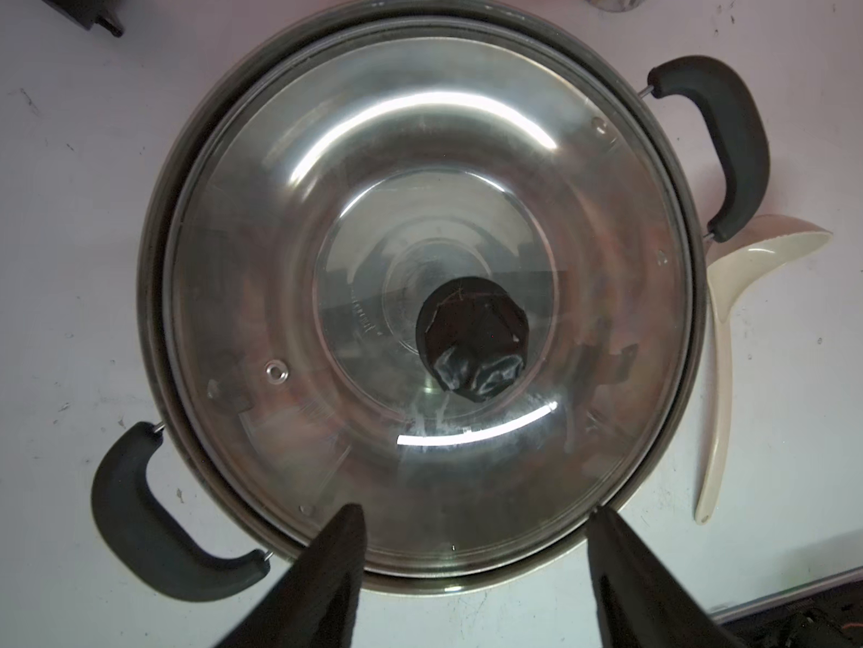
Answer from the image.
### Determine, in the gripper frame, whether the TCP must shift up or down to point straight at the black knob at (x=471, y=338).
up

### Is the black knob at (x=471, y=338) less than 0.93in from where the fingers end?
no

